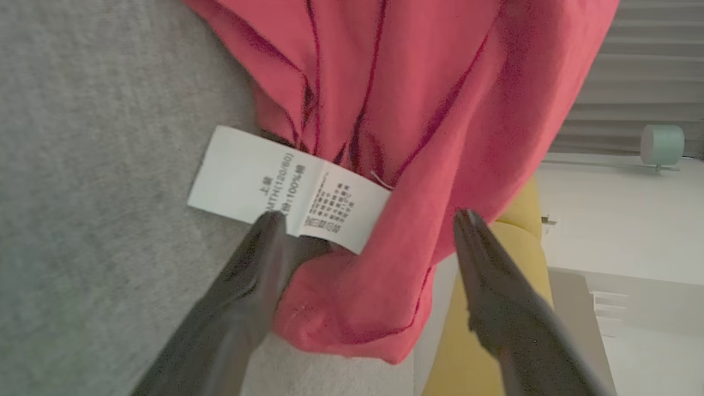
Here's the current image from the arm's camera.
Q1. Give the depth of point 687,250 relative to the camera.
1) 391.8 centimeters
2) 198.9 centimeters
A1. 2

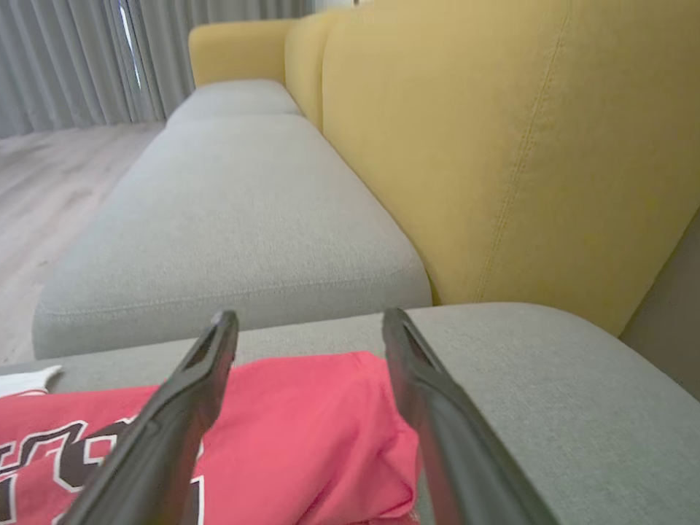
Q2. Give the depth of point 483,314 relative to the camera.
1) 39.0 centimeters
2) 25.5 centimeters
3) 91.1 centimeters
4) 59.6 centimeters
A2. 1

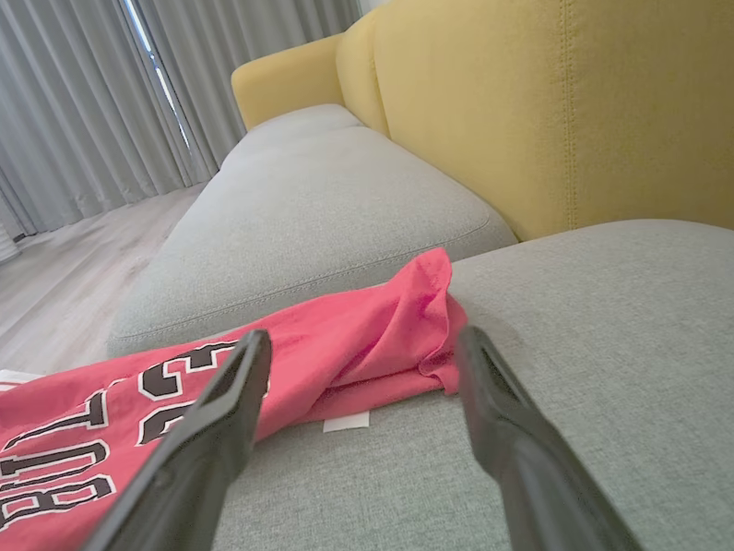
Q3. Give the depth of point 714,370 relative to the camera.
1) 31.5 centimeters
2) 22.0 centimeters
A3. 2

